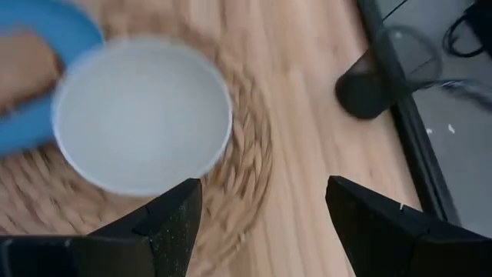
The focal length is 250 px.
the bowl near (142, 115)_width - 150 millimetres
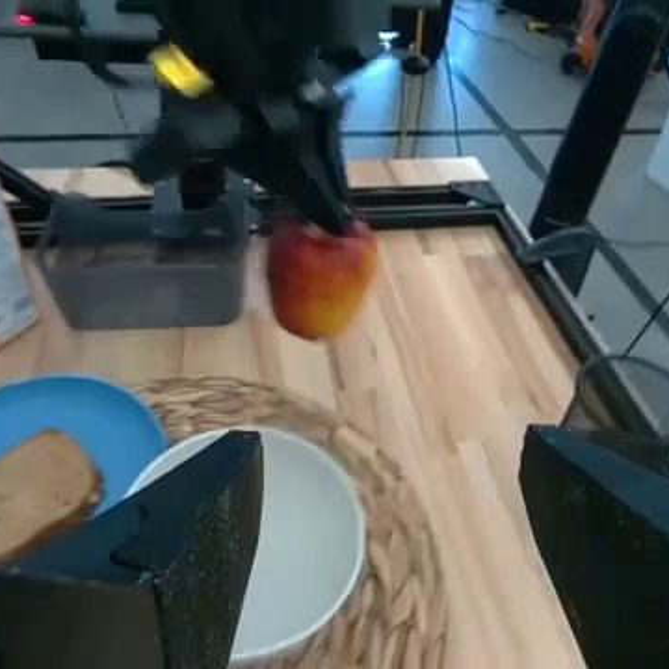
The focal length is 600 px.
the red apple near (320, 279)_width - 68 millimetres
